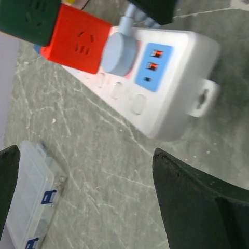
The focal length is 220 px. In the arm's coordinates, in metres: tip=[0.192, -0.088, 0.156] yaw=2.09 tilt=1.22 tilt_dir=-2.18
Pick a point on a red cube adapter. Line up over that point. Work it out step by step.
Red cube adapter: at (77, 39)
Spot straight below the gripper: (192, 154)
Gap right in the image ≈ -0.066 m
Gap up in the image ≈ 0.122 m
Image right, in the arm's axes = (cos(yaw), sin(yaw)) = (cos(2.09), sin(2.09)) = (-0.496, 0.868)
Image up, in the arm's axes = (-sin(yaw), cos(yaw)) = (-0.868, -0.496)
Move = gap right × image right + gap up × image up = -0.066 × (-0.496, 0.868) + 0.122 × (-0.868, -0.496) = (-0.073, -0.118) m
New position = tip + move = (0.192, -0.088) + (-0.073, -0.118) = (0.119, -0.206) m
Distance to move = √((-0.073)² + (-0.118)²) = 0.139 m
Lined up to begin with (within 0.02 m)? 0.139 ≥ 0.02, so no
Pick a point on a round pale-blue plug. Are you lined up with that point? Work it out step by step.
Round pale-blue plug: at (119, 52)
Spot straight below the gripper: (192, 154)
Gap right in the image ≈ -0.003 m
Gap up in the image ≈ 0.083 m
Image right, in the arm's axes = (cos(yaw), sin(yaw)) = (cos(2.09), sin(2.09)) = (-0.496, 0.868)
Image up, in the arm's axes = (-sin(yaw), cos(yaw)) = (-0.868, -0.496)
Move = gap right × image right + gap up × image up = -0.003 × (-0.496, 0.868) + 0.083 × (-0.868, -0.496) = (-0.071, -0.044) m
New position = tip + move = (0.192, -0.088) + (-0.071, -0.044) = (0.121, -0.132) m
Distance to move = √((-0.071)² + (-0.044)²) = 0.084 m
Lined up (within 0.02 m)? 0.084 ≥ 0.02, so no
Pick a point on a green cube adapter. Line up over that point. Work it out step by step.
Green cube adapter: at (25, 18)
Spot straight below the gripper: (192, 154)
Gap right in the image ≈ -0.074 m
Gap up in the image ≈ 0.126 m
Image right, in the arm's axes = (cos(yaw), sin(yaw)) = (cos(2.09), sin(2.09)) = (-0.496, 0.868)
Image up, in the arm's axes = (-sin(yaw), cos(yaw)) = (-0.868, -0.496)
Move = gap right × image right + gap up × image up = -0.074 × (-0.496, 0.868) + 0.126 × (-0.868, -0.496) = (-0.073, -0.127) m
New position = tip + move = (0.192, -0.088) + (-0.073, -0.127) = (0.119, -0.215) m
Distance to move = √((-0.073)² + (-0.127)²) = 0.146 m
Lined up to begin with (within 0.02 m)? 0.146 ≥ 0.02, so no
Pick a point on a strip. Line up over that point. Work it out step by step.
Strip: at (178, 98)
Spot straight below the gripper: (192, 154)
Gap right in the image ≈ 0.041 m (measured in the arm's xy plane; from this camera angle, the point appears left of the landing spot)
Gap up in the image ≈ 0.038 m
Image right, in the arm's axes = (cos(yaw), sin(yaw)) = (cos(2.09), sin(2.09)) = (-0.496, 0.868)
Image up, in the arm's axes = (-sin(yaw), cos(yaw)) = (-0.868, -0.496)
Move = gap right × image right + gap up × image up = 0.041 × (-0.496, 0.868) + 0.038 × (-0.868, -0.496) = (-0.053, 0.017) m
New position = tip + move = (0.192, -0.088) + (-0.053, 0.017) = (0.139, -0.071) m
Distance to move = √((-0.053)² + 0.017²) = 0.056 m
Lined up to begin with (within 0.02 m)? 0.056 ≥ 0.02, so no
